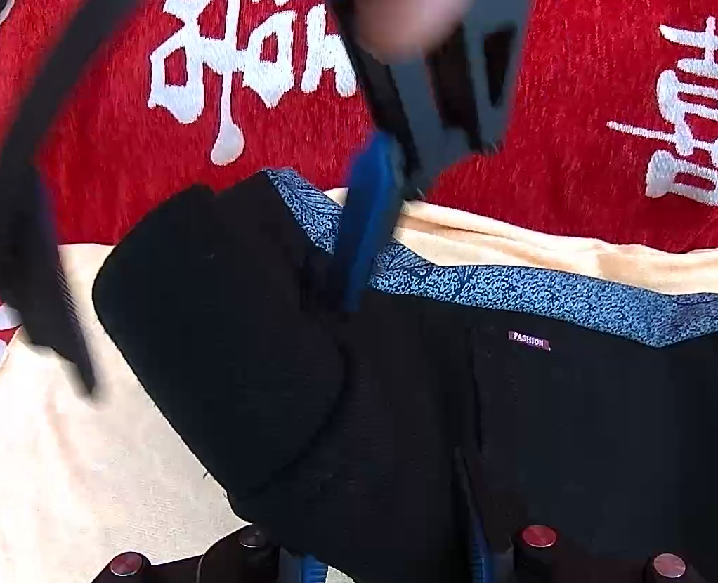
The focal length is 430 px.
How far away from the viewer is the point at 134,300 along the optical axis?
0.231ft

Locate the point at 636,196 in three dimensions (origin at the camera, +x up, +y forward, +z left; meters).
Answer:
(0.071, 0.248, -0.188)

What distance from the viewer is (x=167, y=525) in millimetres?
188

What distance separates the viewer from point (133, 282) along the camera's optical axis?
0.230ft

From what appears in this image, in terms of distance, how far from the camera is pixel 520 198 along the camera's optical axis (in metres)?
0.280

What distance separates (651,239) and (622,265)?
1.25 inches

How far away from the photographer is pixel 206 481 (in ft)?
0.667

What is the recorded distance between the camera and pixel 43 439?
235 millimetres

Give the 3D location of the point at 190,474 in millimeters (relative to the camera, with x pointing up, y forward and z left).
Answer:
(-96, 207, 94)

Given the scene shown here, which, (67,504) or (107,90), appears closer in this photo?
(67,504)

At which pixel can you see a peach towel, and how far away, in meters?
(64,460), 0.222 meters

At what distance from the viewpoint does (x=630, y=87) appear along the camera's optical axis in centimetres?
21.7

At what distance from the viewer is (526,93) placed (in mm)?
239

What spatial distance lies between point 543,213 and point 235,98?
9.00 inches

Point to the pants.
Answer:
[605, 425]

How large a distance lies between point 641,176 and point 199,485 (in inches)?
13.11

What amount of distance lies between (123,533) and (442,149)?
24.0cm

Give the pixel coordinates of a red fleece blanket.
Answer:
(641,74)

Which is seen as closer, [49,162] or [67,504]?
[67,504]
